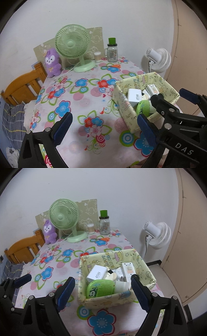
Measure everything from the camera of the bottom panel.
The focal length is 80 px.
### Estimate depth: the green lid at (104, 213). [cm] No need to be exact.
around 49 cm

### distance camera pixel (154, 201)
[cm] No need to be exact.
around 55 cm

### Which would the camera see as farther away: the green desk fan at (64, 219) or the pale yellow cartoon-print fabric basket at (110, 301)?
the green desk fan

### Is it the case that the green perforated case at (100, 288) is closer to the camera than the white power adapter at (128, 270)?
yes

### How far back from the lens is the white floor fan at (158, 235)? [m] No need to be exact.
around 0.58 m

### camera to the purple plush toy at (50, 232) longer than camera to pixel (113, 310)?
yes

